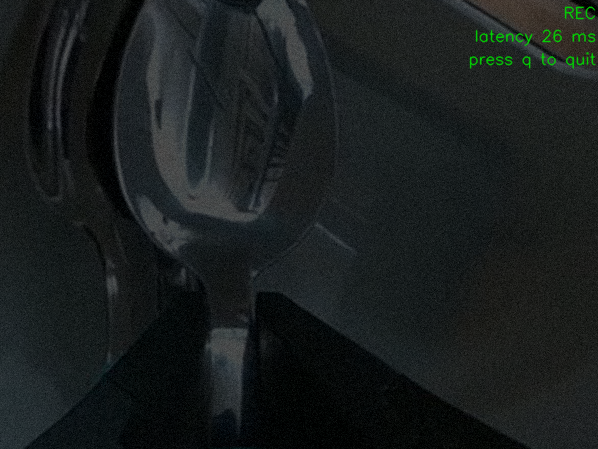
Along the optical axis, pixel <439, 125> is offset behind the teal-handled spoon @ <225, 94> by 56 millimetres.
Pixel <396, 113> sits 163 millimetres from the camera.
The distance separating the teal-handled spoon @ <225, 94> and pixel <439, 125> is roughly 72 millimetres.
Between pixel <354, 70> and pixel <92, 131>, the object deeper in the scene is pixel <354, 70>.
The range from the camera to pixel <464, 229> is 174 millimetres.
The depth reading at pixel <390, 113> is 162 millimetres.
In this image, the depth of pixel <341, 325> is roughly 169 millimetres.
